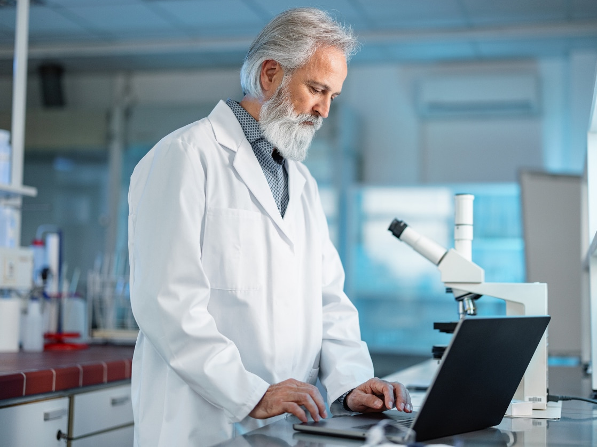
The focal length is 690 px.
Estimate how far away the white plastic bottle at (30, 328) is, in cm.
229.7
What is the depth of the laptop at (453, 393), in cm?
107.5
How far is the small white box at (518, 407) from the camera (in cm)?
136.3
